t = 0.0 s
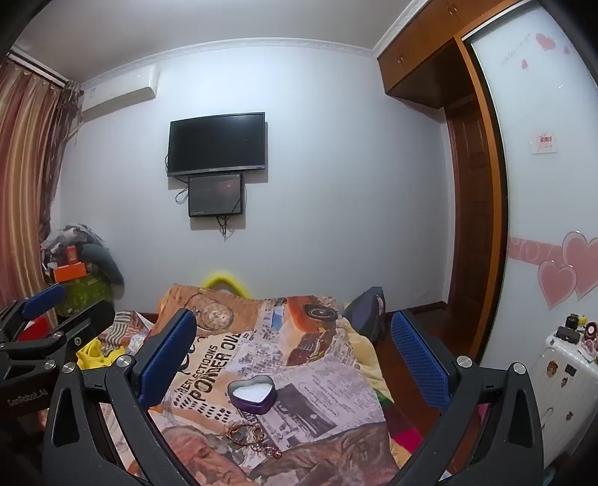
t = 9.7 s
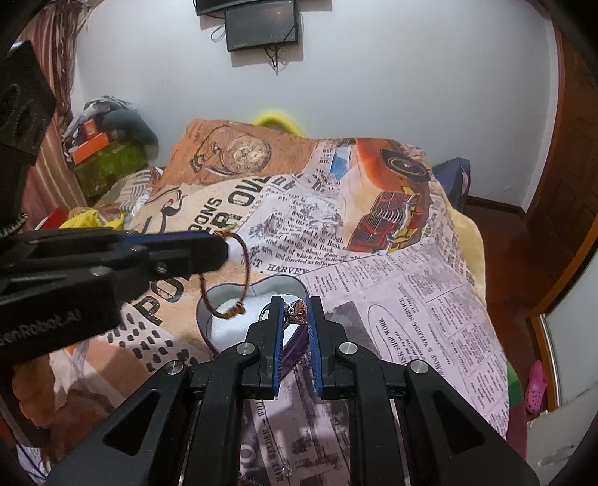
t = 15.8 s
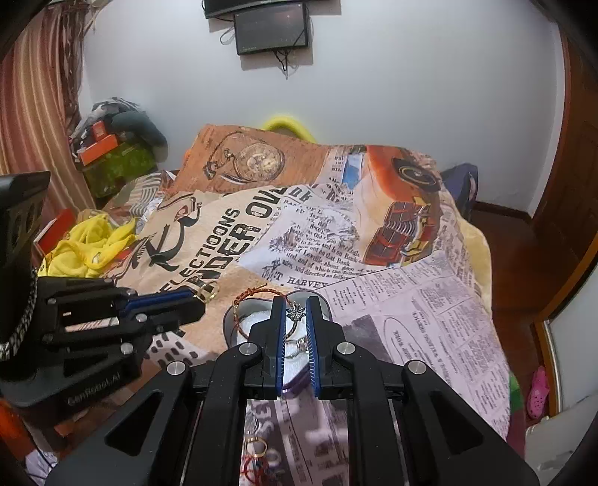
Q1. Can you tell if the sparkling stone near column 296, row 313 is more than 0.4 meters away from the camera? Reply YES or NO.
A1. NO

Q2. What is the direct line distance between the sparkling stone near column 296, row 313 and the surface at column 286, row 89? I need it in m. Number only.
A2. 1.30

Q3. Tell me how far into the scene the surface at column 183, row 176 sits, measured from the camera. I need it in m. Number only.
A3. 0.57

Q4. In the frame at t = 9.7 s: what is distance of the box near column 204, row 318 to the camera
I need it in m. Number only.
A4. 0.19

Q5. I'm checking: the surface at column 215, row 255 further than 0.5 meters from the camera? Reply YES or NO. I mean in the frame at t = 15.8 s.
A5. NO

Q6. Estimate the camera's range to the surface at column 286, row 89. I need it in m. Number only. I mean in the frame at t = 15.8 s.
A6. 1.09

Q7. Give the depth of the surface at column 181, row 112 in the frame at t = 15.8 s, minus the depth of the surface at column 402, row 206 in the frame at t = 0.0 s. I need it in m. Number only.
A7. -0.51

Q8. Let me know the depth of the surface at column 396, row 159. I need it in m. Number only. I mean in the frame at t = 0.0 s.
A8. 1.70

